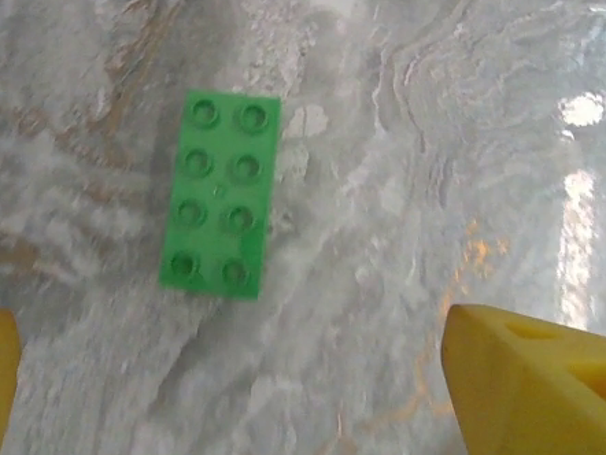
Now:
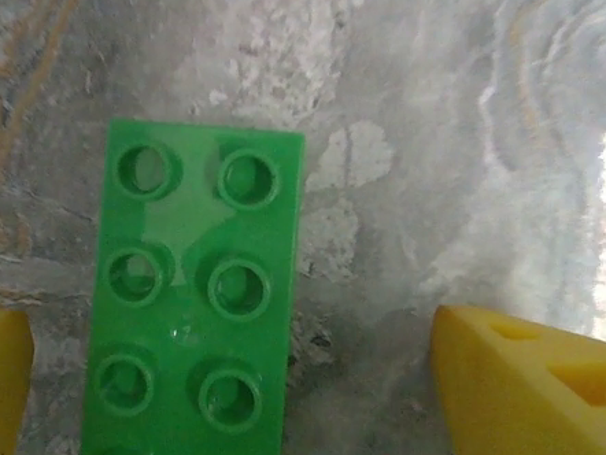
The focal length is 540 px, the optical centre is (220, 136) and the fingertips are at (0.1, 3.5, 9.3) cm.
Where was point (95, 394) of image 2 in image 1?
[174, 219]
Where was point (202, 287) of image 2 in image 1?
[229, 170]
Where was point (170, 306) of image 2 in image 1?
[213, 179]
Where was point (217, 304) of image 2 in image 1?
[235, 178]
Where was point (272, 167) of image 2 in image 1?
[265, 110]
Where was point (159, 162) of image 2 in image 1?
[211, 109]
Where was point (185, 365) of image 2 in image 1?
[219, 208]
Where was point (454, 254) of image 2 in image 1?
[358, 172]
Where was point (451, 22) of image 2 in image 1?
[359, 55]
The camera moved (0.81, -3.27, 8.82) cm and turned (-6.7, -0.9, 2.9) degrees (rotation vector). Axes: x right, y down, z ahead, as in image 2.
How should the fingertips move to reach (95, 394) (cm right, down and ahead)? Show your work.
Same point in image 1: (174, 219)
Lens distortion: small
Without the rotation = (174, 219) rotated by (6.7, 0.9, -2.9) degrees = (186, 157)
Disparity in y = 157 - 394 = -237 px
Pixels from centre = 157 - 136 = 21 px
Depth = (focal length * move down - pixels from centre * move ahead) / disparity = (540 * (-3.27) - 21 * 8.82) / (-237) = (-1765.8 - 185.22) / (-237) = -1951.02 / (-237) = 8.2 cm
Right of the camera = (x - centre x) * depth / focal length = (95 - 220) * 8.2 / 540 = -1.9 cm
Down from the camera = (y - centre y) * depth / focal length = (394 - 136) * 8.2 / 540 = 3.9 cm
From the fingertips = (right, down, depth) - fingertips = (-1.9, 3.9, 8.2) - (0.1, 3.5, 9.3) = (-2.0, 0.4, -1.1) cm
Between the fingers? maybe
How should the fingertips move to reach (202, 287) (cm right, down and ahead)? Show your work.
Same point in image 1: (229, 170)
Lens distortion: small
Without the rotation = (229, 170) rotated by (6.7, 0.9, -2.9) degrees = (238, 106)
Disparity in y = 106 - 287 = -181 px
Pixels from centre = 106 - 136 = -30 px
Depth = (focal length * move down - pixels from centre * move ahead) / disparity = (540 * (-3.27) - (-30) * 8.82) / (-181) = (-1765.8 - (-264.6)) / (-181) = -1501.2 / (-181) = 8.3 cm
Right of the camera = (x - centre x) * depth / focal length = (202 - 220) * 8.3 / 540 = -0.3 cm
Down from the camera = (y - centre y) * depth / focal length = (287 - 136) * 8.3 / 540 = 2.3 cm
From the fingertips = (right, down, depth) - fingertips = (-0.3, 2.3, 8.3) - (0.1, 3.5, 9.3) = (-0.4, -1.2, -1.0) cm
Between the fingers? maybe
